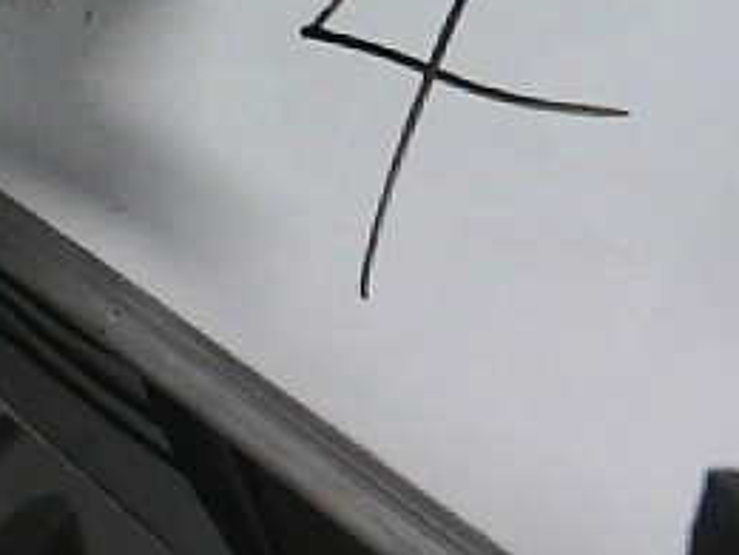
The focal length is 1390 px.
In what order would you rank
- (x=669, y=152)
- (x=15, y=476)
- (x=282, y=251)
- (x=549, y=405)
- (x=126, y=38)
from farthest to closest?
1. (x=15, y=476)
2. (x=126, y=38)
3. (x=282, y=251)
4. (x=549, y=405)
5. (x=669, y=152)

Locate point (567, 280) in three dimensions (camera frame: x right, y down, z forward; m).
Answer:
(0.042, 0.001, 0.293)

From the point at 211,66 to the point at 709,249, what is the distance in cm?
14.7

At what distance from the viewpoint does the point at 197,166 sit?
14.36 inches

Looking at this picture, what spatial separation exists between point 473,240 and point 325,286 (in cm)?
4.6

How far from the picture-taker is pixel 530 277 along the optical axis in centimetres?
29.9

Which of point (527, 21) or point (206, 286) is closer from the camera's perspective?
point (527, 21)

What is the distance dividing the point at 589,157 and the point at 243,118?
10.3 cm

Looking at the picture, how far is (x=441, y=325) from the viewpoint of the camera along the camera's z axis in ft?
1.036

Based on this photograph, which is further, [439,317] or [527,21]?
[439,317]

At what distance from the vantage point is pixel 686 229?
0.273m

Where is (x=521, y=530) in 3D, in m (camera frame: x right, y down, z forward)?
(0.033, 0.055, 0.307)

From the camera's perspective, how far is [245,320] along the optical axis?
0.358 metres

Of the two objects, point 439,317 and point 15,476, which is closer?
point 439,317

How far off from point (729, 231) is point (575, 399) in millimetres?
51

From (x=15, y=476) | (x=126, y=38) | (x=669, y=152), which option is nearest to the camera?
(x=669, y=152)

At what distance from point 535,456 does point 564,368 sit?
2.1 centimetres

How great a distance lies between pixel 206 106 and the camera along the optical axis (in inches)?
14.20

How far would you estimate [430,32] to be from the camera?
311 millimetres

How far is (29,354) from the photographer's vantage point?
0.681 meters

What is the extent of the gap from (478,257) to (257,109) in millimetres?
77

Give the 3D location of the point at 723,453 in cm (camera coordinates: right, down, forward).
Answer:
(6.9, 3.4, 27.3)

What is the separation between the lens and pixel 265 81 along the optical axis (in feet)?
1.135
